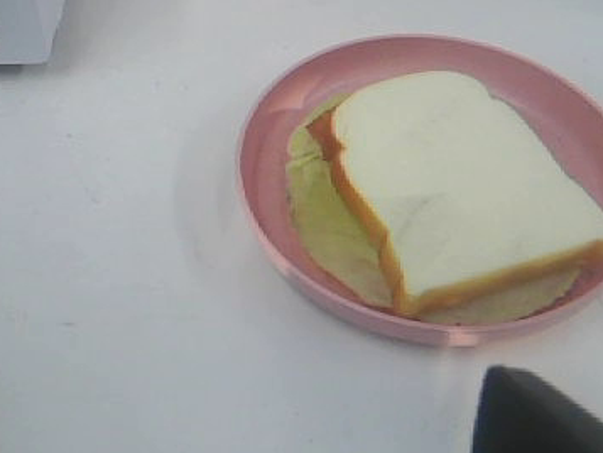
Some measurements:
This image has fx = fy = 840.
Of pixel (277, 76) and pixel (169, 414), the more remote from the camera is pixel (277, 76).
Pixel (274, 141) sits 19 inches from the camera.
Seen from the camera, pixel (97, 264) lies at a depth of 17 inches.
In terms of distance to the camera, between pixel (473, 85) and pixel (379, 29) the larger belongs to pixel (379, 29).
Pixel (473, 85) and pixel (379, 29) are 5 inches apart.
